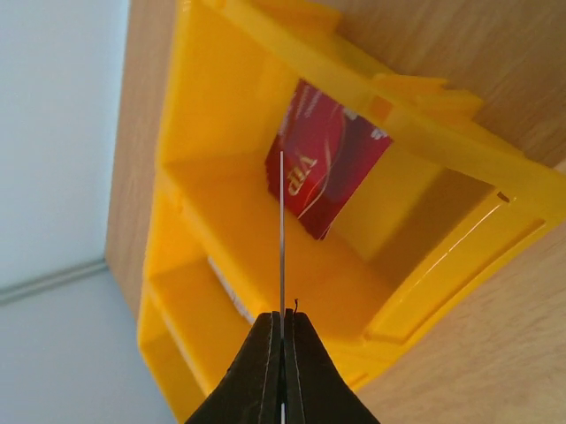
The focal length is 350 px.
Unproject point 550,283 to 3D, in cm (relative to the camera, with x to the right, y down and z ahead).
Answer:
(11.5, 3.1, 14.7)

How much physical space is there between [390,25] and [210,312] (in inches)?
9.44

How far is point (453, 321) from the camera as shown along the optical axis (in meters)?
0.18

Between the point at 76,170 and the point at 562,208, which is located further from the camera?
the point at 76,170

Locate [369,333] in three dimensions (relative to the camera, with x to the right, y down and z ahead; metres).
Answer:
(0.042, 0.059, 0.164)

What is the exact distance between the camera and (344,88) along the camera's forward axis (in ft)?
0.35

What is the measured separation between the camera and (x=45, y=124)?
1.489 ft

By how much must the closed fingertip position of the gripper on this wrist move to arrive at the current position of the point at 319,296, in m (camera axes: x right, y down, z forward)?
(0.019, 0.011, 0.083)

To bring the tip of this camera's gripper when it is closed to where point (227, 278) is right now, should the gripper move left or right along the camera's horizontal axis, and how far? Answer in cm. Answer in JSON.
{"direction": "left", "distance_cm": 2.9}

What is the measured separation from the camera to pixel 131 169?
47.8 centimetres

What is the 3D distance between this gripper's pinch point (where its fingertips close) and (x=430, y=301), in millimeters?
82

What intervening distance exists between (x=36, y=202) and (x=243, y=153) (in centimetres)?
47.9

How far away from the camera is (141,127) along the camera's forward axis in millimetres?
421

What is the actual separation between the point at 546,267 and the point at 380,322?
2.90 inches

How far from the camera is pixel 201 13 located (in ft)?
0.53

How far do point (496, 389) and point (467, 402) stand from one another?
2.1 cm

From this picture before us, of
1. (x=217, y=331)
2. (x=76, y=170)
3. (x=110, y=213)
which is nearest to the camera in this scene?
(x=217, y=331)

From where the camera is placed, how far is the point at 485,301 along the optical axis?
16.9 cm

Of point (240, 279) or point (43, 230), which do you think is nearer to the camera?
point (240, 279)

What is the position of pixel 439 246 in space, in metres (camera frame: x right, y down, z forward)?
(0.062, 0.014, 0.135)

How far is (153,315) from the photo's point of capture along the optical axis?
0.33 meters

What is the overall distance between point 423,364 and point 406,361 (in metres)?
0.01

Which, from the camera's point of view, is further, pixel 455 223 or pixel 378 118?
pixel 455 223

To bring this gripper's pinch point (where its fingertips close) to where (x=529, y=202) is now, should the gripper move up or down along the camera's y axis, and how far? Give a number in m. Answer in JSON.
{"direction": "up", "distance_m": 0.036}

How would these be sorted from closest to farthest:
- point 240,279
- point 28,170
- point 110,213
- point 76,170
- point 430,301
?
point 430,301
point 240,279
point 28,170
point 76,170
point 110,213

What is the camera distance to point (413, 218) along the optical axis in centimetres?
18.2

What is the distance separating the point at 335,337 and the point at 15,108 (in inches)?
18.33
